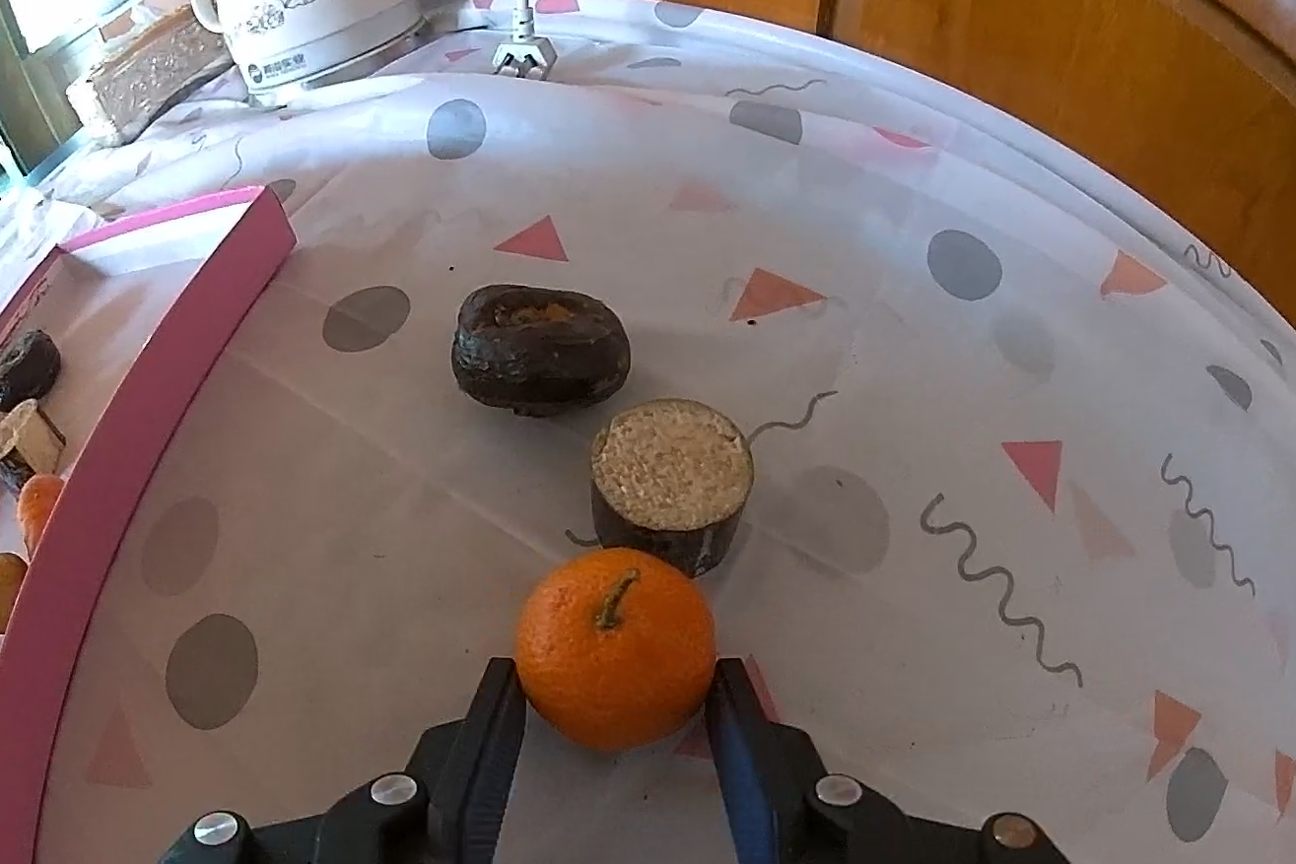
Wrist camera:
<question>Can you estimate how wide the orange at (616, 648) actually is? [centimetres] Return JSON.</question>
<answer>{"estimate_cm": 3.7}</answer>
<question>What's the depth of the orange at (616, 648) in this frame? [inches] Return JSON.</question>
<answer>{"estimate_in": 4.0}</answer>
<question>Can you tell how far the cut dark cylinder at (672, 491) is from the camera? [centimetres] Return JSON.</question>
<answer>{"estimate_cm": 12.5}</answer>
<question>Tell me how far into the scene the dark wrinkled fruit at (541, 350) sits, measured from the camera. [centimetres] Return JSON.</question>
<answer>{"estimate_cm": 14.1}</answer>
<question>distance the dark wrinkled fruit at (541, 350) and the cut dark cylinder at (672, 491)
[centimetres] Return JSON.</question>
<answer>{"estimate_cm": 4.8}</answer>
